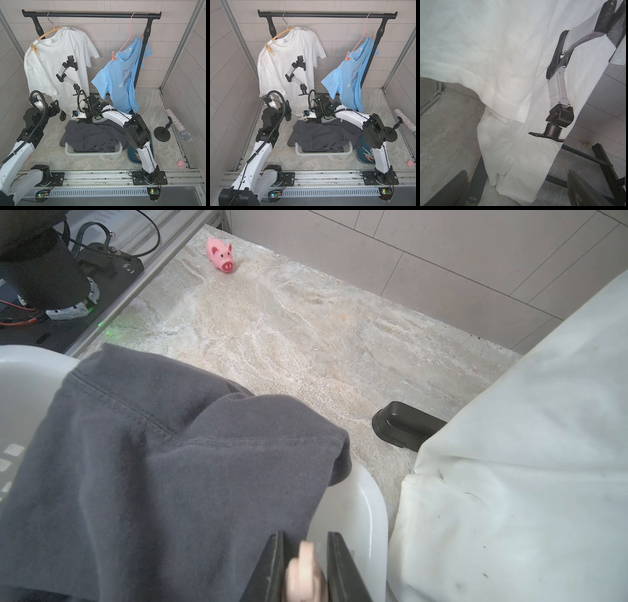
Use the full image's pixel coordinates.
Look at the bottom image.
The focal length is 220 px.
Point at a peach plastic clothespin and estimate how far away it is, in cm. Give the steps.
Pixel: (306, 573)
Edge pixels: (286, 571), (321, 571)
Apparent size = 321 - 286 = 35 px
Actual size ≈ 1.1 cm
Distance = focal length · actual size / apparent size = 220 · 1.1 / 35 = 6.9 cm
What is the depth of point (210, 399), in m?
0.13
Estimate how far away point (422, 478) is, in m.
0.24
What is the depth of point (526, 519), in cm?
17.2
